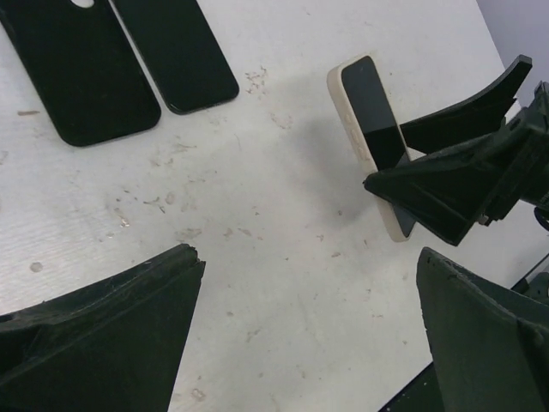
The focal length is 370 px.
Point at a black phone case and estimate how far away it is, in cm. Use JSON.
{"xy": [69, 39], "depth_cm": 28.3}
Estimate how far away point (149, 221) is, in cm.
29.0
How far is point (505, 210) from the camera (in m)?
0.253
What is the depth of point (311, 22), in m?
0.433
